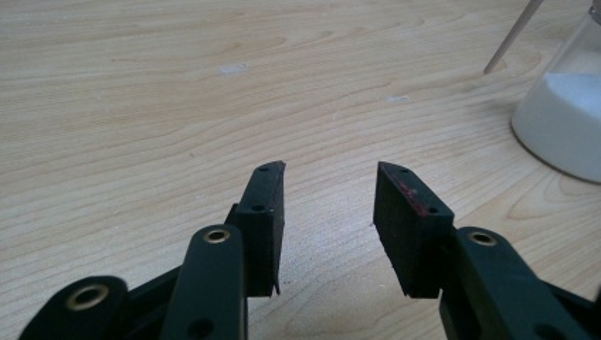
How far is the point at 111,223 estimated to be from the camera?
0.458 ft

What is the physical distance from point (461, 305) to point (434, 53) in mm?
273

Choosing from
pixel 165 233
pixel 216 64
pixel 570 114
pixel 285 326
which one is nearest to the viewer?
pixel 285 326

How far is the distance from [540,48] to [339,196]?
0.991 feet

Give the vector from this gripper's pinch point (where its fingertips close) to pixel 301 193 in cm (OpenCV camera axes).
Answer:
(-0.9, 0.4, 4.6)

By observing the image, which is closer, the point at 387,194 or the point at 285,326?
the point at 387,194

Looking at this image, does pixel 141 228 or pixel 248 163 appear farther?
pixel 248 163

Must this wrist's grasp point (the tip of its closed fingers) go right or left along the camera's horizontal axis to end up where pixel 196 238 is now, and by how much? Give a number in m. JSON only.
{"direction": "left", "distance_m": 0.033}

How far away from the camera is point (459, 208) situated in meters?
0.162

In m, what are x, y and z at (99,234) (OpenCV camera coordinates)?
(-0.089, 0.028, 0.136)

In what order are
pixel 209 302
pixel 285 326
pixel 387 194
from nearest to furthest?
pixel 209 302
pixel 387 194
pixel 285 326

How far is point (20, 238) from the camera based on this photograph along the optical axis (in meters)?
0.131

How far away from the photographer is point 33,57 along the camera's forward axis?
0.223 meters

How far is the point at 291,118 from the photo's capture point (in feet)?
0.660

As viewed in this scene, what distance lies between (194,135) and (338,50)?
0.508ft

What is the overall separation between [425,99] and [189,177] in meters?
0.176

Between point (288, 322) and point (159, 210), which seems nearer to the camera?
point (288, 322)

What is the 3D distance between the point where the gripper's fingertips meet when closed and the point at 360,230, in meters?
0.045

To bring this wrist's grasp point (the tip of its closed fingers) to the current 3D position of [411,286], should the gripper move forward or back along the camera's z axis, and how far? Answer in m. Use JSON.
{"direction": "back", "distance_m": 0.036}

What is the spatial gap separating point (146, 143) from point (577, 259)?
23.0 cm

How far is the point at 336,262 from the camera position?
136mm

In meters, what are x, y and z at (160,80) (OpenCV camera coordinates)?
(-0.100, -0.064, 0.218)

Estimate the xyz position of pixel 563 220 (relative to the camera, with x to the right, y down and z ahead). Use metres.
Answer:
(0.139, 0.027, 0.162)

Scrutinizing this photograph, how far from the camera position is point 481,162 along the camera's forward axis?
0.188 meters

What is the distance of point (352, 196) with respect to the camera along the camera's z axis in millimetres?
162

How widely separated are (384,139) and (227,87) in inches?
4.53

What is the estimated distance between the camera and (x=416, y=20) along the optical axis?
0.334 metres
